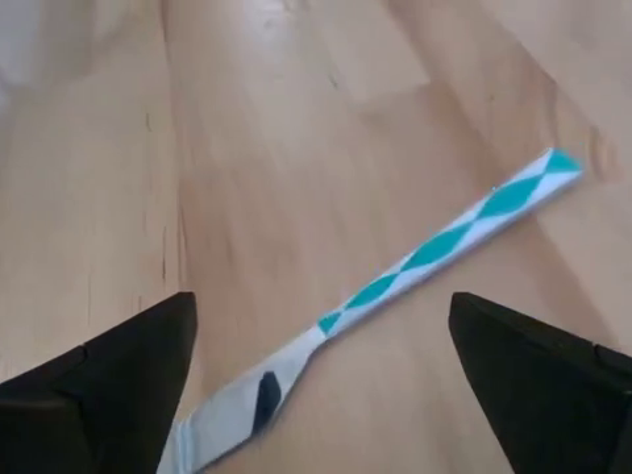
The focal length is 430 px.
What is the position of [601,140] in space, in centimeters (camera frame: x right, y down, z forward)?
(12.2, -4.1, 19.0)

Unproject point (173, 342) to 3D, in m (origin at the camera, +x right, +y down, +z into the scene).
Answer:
(-0.030, 0.022, 0.088)

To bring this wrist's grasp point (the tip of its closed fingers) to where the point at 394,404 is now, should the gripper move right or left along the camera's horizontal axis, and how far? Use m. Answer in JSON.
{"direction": "right", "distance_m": 0.023}

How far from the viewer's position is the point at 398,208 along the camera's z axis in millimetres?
181

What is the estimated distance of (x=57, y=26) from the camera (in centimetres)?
28.9

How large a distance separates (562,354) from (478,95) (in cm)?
16.9

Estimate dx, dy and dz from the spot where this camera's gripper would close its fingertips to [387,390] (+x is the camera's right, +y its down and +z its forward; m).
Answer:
(0.021, 0.031, 0.033)

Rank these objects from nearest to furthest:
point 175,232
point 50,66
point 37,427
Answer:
1. point 37,427
2. point 175,232
3. point 50,66

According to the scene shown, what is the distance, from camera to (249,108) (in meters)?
0.223

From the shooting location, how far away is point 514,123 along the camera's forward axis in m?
0.200

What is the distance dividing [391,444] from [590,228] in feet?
0.364

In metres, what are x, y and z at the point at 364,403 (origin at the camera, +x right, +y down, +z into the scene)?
(0.016, 0.055, 0.141)

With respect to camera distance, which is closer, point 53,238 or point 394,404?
point 394,404

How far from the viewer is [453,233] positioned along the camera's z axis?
0.529ft

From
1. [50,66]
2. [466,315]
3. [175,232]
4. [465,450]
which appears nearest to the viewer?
[466,315]

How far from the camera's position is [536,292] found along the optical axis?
6.16 inches

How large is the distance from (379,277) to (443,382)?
0.134 feet

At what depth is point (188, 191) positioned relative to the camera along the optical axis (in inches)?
7.73

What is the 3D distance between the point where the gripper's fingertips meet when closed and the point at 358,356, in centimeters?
4.6

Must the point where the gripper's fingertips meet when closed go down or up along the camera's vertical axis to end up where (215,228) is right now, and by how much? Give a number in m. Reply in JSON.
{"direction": "up", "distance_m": 0.024}

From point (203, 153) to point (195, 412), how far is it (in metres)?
0.122

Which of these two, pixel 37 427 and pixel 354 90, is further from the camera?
pixel 354 90

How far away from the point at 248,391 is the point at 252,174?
9.9cm

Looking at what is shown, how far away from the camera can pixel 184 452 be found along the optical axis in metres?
0.136

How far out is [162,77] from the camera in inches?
9.65

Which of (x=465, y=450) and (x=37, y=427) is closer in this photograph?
(x=37, y=427)

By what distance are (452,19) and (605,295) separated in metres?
0.173
